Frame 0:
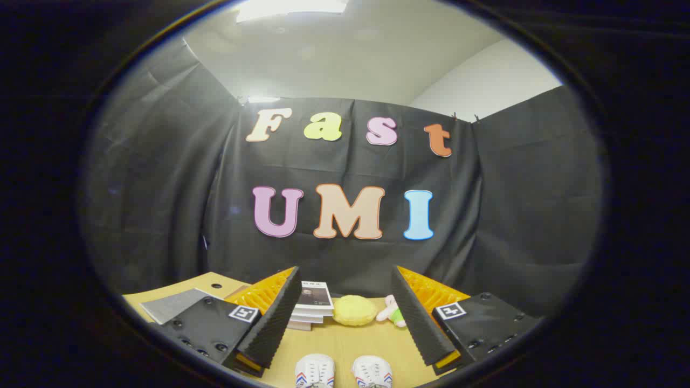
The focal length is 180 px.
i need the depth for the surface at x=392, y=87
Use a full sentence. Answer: From the lens, the surface at x=392, y=87 is about 1974 mm away.
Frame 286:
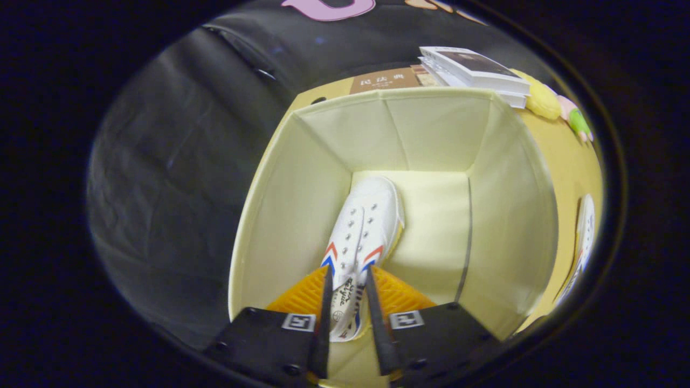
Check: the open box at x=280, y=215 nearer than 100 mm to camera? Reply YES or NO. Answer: NO
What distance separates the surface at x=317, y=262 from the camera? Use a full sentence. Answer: In camera coordinates, the surface at x=317, y=262 has a depth of 200 mm.
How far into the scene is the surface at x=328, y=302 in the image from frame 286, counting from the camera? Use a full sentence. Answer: The camera is separated from the surface at x=328, y=302 in the image from frame 286 by 88 mm.
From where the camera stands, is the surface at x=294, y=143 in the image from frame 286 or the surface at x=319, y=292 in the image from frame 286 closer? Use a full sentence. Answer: Of the surface at x=294, y=143 in the image from frame 286 and the surface at x=319, y=292 in the image from frame 286, the shallower in depth is the surface at x=319, y=292 in the image from frame 286.
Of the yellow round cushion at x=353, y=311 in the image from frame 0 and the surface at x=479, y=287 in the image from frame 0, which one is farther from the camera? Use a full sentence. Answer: Of the surface at x=479, y=287 in the image from frame 0 and the yellow round cushion at x=353, y=311 in the image from frame 0, the one sitting further away is the surface at x=479, y=287 in the image from frame 0.
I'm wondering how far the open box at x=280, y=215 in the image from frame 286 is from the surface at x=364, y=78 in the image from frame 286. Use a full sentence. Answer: Measured point to point, the surface at x=364, y=78 in the image from frame 286 and the open box at x=280, y=215 in the image from frame 286 are 473 mm apart.
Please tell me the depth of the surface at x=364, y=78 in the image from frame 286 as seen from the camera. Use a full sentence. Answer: The image puts the surface at x=364, y=78 in the image from frame 286 at a depth of 377 mm.
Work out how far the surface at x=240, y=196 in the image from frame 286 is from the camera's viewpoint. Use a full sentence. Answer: Relative to the camera, the surface at x=240, y=196 in the image from frame 286 sits at a depth of 551 mm.
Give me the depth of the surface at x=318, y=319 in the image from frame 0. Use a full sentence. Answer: The distance between the lens and the surface at x=318, y=319 in the image from frame 0 is 449 mm.
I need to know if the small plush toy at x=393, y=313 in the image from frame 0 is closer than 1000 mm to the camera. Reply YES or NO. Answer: YES
